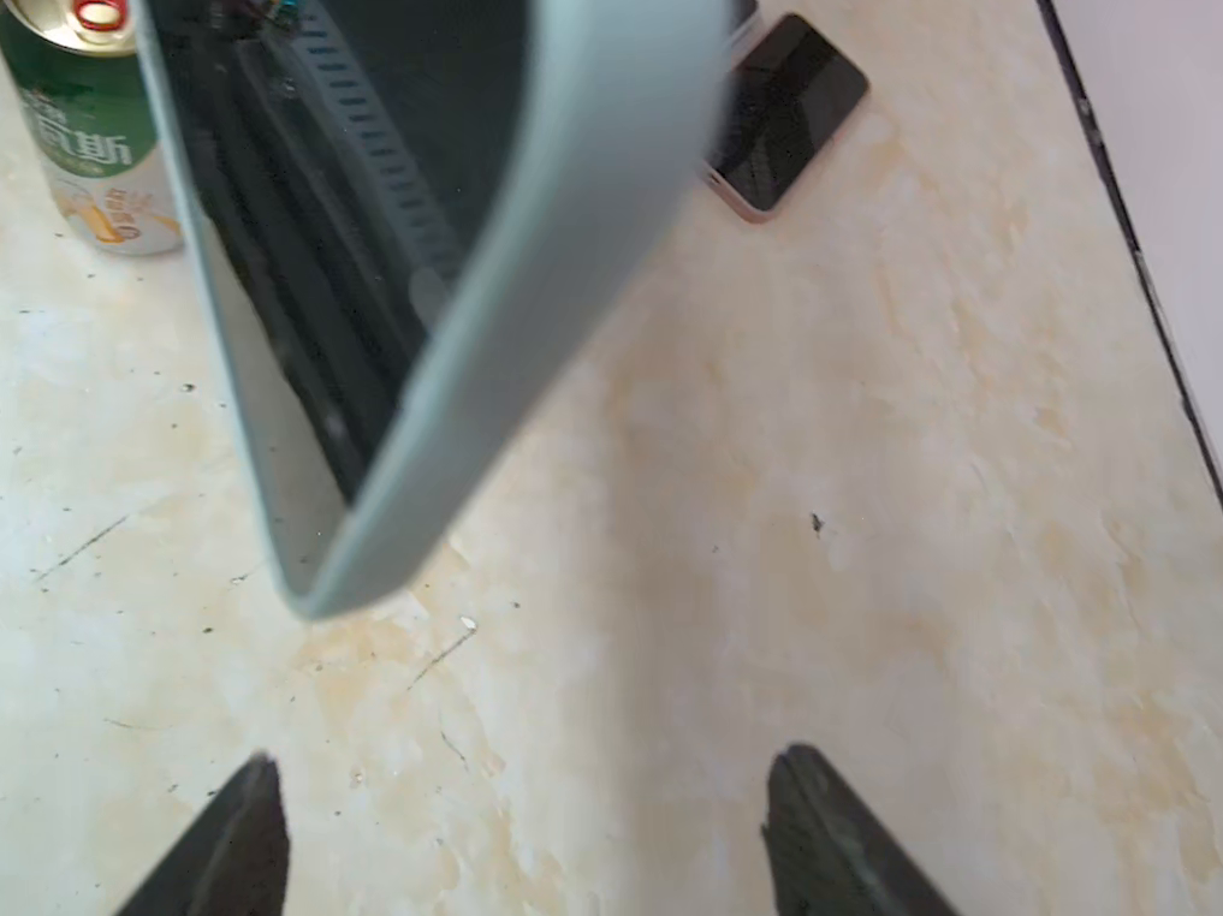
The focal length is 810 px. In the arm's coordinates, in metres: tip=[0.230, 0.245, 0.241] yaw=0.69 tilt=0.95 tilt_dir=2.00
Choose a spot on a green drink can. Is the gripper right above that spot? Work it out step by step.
Green drink can: at (65, 12)
Going straight down, the gripper lands at: (315, 770)
Error right in the image ≈ -0.110 m
Error up in the image ≈ 0.195 m
Image right, in the arm's axes = (cos(yaw), sin(yaw)) = (cos(0.69), sin(0.69)) = (0.771, 0.637)
Image up, in the arm's axes = (-sin(yaw), cos(yaw)) = (-0.637, 0.771)
Move = error right × image right + error up × image up = -0.110 × (0.771, 0.637) + 0.195 × (-0.637, 0.771) = (-0.209, 0.080) m
New position = tip + move = (0.230, 0.245) + (-0.209, 0.080) = (0.021, 0.325) m
Distance to move = √((-0.209)² + 0.080²) = 0.224 m
Lined up (within 0.02 m)? 0.224 ≥ 0.02, so no
